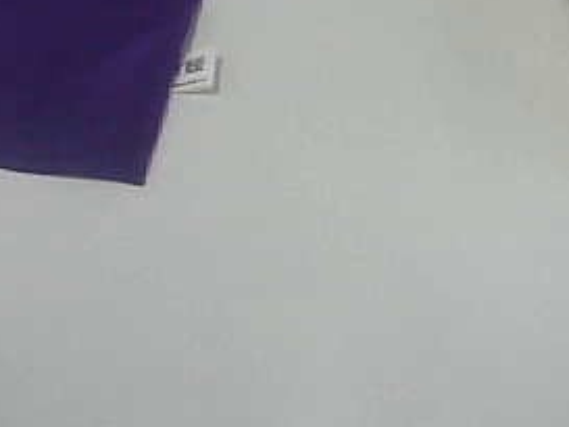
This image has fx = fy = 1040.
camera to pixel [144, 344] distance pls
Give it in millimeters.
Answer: 391
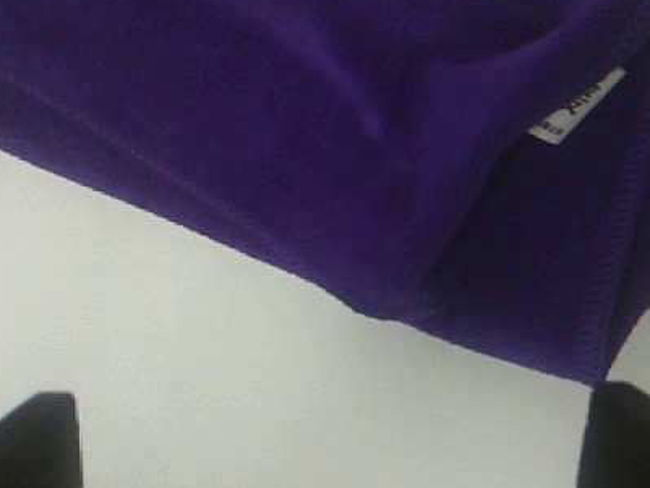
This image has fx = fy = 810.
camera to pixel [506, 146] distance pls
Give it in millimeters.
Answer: 223
